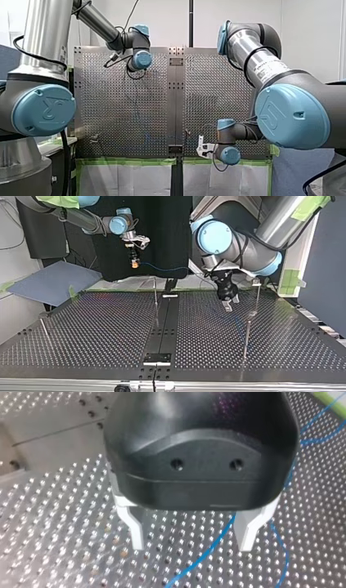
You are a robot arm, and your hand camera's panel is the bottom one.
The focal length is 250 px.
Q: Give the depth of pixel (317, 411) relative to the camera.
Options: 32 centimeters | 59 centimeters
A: 59 centimeters
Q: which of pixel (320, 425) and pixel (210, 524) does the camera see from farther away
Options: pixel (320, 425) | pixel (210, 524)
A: pixel (320, 425)
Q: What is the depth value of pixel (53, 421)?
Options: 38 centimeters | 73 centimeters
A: 38 centimeters
